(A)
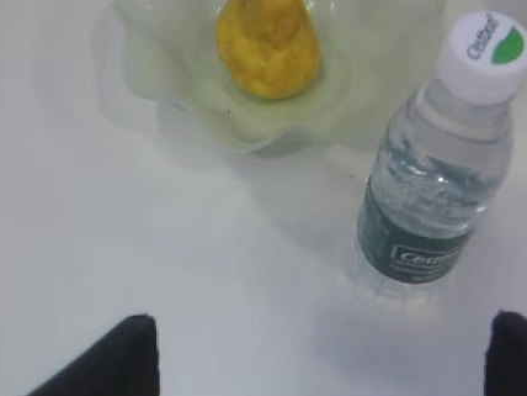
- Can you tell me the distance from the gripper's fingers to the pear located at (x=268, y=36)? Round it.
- ~29 centimetres
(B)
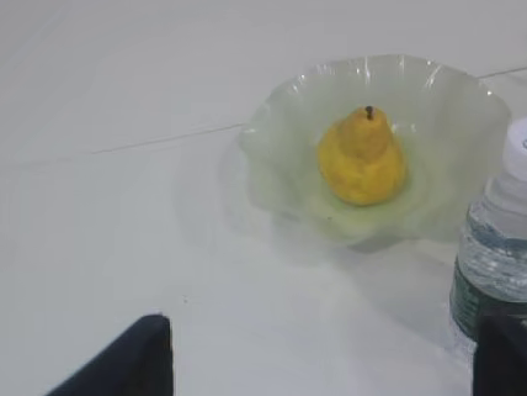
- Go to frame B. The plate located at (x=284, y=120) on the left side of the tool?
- yes
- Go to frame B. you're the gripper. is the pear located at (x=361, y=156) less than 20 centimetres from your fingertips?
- no
